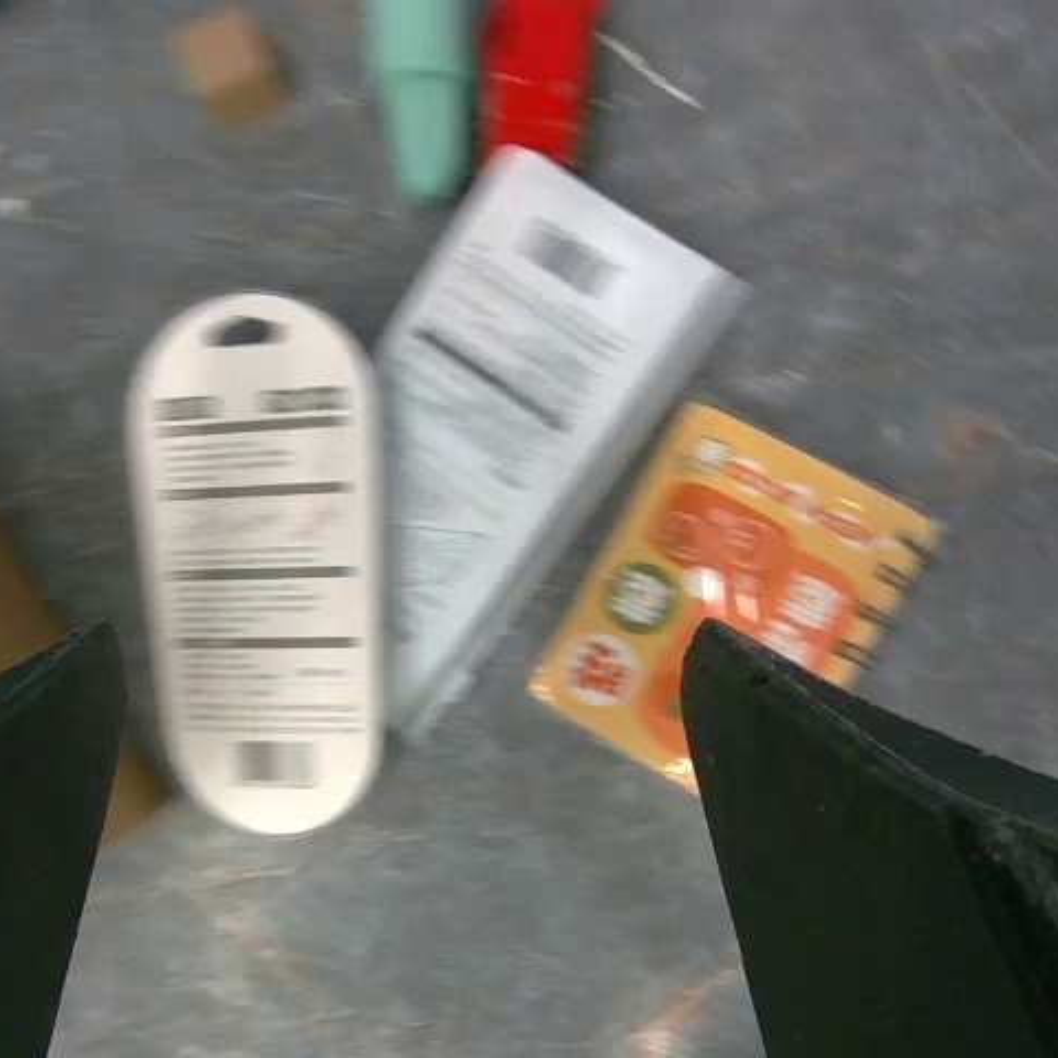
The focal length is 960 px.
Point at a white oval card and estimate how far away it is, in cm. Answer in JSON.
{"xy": [258, 558], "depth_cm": 29.6}
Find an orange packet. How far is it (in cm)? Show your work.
Pixel: (730, 578)
Edges: (606, 541), (853, 677)
Size in the image = sqrt((853 - 606)^2 + (677 - 541)^2) = 282 px
True size ≈ 8.2 cm
Distance = focal length * true size / size in the image = 960 * 8.2 / 282 = 27.9 cm
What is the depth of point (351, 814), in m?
0.315
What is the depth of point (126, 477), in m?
0.334
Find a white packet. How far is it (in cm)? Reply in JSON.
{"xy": [521, 397], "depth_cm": 29.1}
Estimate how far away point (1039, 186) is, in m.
0.288
